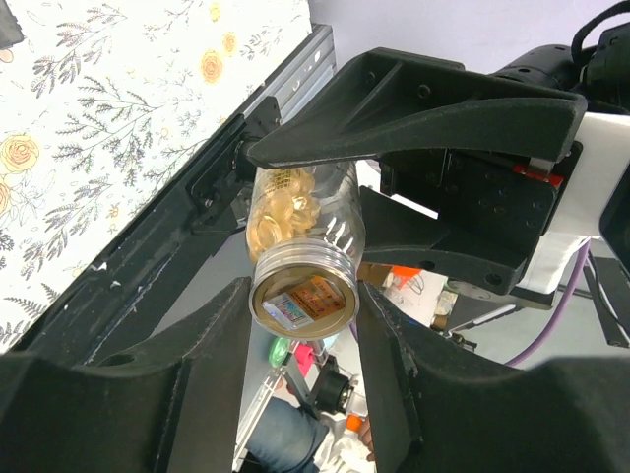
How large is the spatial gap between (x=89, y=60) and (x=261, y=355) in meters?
0.577

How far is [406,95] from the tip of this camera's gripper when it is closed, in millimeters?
98

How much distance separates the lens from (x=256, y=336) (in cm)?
70.3

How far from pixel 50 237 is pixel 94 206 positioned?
0.150ft

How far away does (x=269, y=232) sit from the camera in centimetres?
14.6

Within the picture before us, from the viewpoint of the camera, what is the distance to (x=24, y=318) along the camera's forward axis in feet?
1.035

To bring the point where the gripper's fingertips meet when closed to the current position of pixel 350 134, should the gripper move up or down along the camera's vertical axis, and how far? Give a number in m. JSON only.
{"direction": "up", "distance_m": 0.061}

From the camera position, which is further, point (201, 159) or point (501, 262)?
point (201, 159)

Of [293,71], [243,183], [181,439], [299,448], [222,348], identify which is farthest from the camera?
[299,448]

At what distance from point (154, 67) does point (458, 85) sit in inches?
12.13

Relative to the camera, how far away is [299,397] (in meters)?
1.000

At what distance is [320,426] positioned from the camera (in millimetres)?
1072

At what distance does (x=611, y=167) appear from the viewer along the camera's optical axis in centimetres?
15.0

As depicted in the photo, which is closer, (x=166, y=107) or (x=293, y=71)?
(x=166, y=107)

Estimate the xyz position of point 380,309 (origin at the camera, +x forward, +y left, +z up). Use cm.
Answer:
(10.6, -2.0, -1.9)

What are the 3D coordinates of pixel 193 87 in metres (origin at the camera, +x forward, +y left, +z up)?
(0.411, 0.122, 0.164)

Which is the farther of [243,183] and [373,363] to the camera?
[243,183]

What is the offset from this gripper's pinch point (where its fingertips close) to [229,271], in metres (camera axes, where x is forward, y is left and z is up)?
(0.423, 0.113, -0.028)

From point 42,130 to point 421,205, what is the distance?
283 millimetres

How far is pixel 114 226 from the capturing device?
1.209ft

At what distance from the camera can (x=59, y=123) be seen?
299mm

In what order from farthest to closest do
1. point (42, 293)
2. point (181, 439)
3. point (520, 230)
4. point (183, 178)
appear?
point (183, 178) → point (42, 293) → point (520, 230) → point (181, 439)

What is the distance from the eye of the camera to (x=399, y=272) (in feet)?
7.699

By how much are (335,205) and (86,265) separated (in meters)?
0.295

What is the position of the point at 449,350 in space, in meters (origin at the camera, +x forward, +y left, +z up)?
(0.080, -0.029, -0.023)

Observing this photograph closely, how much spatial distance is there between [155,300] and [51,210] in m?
0.165

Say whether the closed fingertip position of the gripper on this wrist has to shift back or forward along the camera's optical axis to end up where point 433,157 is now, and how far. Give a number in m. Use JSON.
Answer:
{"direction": "forward", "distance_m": 0.041}
